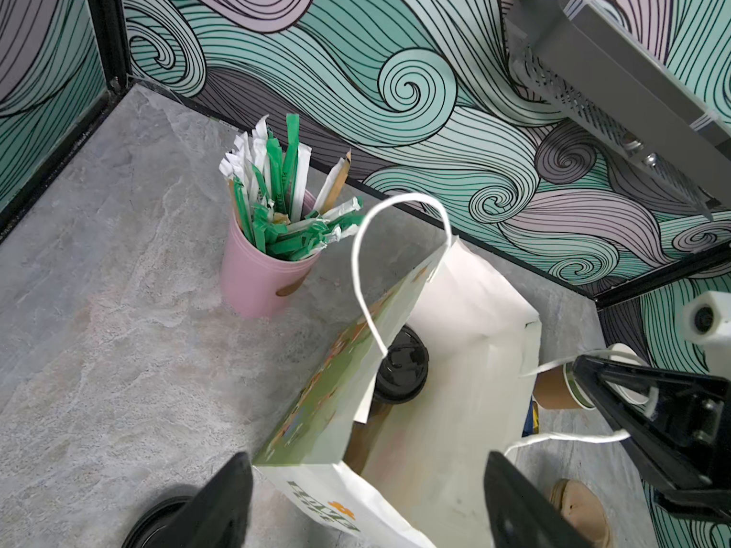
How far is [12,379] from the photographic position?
32.1 centimetres

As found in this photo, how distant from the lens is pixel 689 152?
38.4cm

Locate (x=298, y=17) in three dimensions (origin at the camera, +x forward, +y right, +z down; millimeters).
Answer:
(470, -97, -344)

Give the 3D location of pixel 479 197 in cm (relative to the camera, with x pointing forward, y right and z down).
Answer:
(69.4, 24.5, -15.3)

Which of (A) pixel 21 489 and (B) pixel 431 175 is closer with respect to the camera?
(A) pixel 21 489

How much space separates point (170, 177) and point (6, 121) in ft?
0.557

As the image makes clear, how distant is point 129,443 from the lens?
0.339 meters

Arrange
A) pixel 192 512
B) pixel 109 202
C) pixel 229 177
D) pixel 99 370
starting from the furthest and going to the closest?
pixel 109 202
pixel 99 370
pixel 229 177
pixel 192 512

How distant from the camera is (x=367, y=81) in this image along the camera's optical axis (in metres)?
0.530

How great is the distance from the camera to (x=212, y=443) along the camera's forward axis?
37.0 cm

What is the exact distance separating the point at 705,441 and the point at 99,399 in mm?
508

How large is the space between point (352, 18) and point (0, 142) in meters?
0.463

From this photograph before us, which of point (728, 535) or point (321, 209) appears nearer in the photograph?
point (321, 209)

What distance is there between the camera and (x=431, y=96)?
1.769 feet

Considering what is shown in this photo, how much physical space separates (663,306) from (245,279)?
3.158 ft

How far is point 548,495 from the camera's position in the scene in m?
0.538

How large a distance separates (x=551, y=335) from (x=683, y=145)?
0.444 m

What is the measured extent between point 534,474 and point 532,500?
0.602 meters

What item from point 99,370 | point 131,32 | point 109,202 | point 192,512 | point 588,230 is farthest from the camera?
point 588,230

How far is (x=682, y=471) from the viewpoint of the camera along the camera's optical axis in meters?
0.175

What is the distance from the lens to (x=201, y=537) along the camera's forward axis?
6.3 cm

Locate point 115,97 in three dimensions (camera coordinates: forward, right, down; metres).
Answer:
(0.553, -0.422, -0.279)

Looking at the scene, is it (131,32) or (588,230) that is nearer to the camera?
(131,32)
